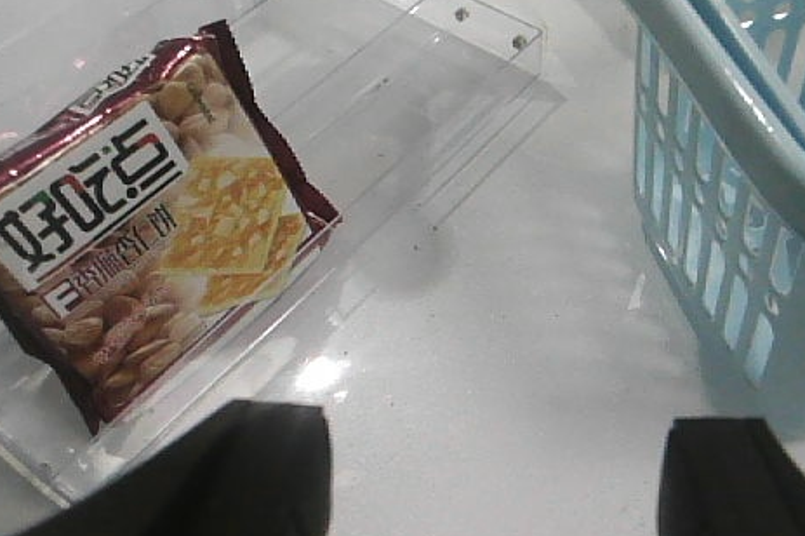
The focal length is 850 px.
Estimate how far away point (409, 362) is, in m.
0.41
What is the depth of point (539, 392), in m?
0.40
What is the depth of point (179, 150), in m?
0.35
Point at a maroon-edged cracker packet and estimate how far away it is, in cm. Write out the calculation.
Pixel: (159, 209)
Opposite edges: (5, 322), (276, 130)
Size in pixels = √((276 - 5)² + (322 - 130)²) = 332 px
Physical size ≈ 13.6 cm
Depth = focal length · physical size / size in pixels = 850 · 13.6 / 332 = 34.8 cm
